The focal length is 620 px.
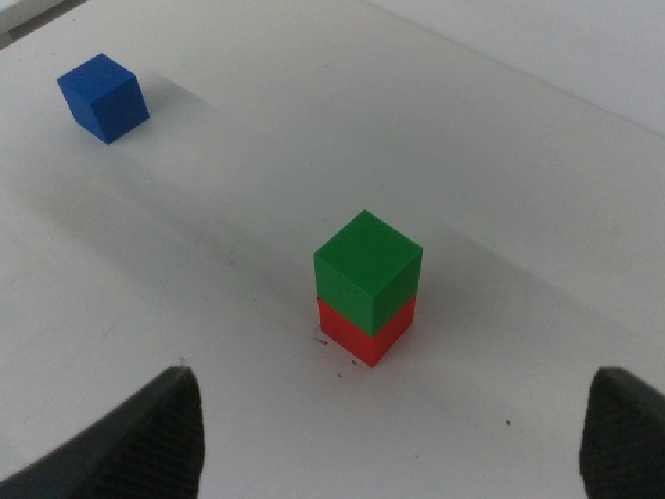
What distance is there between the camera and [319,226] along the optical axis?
1.772 ft

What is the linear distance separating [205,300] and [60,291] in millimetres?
114

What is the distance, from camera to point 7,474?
0.413 meters

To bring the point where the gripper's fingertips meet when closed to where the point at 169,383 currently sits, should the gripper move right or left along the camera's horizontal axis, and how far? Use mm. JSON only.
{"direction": "left", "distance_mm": 38}

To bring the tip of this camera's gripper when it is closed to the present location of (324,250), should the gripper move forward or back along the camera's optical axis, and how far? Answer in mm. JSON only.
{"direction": "forward", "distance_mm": 275}

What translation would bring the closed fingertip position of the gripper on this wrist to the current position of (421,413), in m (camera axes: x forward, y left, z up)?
(0.319, -0.052, -0.082)

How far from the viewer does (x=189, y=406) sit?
110mm

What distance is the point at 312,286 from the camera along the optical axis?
50.2 centimetres

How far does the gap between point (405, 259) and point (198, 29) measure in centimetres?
45.4

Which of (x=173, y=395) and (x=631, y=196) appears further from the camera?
(x=631, y=196)

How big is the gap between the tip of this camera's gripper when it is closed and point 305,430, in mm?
325

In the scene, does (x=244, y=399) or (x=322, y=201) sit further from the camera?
(x=322, y=201)

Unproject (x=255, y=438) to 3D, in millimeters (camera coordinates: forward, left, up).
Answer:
(426, 52, -128)

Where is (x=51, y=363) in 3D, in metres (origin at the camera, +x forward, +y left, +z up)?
(0.461, 0.203, -0.083)

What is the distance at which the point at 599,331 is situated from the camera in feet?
1.581

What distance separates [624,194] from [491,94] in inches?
6.80

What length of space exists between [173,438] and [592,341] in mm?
437

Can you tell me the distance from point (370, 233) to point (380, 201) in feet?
0.535

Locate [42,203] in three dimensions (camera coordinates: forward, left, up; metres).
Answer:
(0.551, 0.251, 0.040)

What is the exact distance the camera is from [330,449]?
0.421 metres

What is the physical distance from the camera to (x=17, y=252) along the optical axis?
51.9 centimetres

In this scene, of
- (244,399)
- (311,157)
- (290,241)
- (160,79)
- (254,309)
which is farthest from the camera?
(160,79)

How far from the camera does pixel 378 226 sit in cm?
40.4

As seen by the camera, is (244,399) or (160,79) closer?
(244,399)

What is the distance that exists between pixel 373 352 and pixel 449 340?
70 millimetres

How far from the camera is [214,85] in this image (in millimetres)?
652

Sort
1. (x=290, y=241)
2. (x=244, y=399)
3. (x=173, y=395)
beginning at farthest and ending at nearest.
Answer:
1. (x=290, y=241)
2. (x=244, y=399)
3. (x=173, y=395)
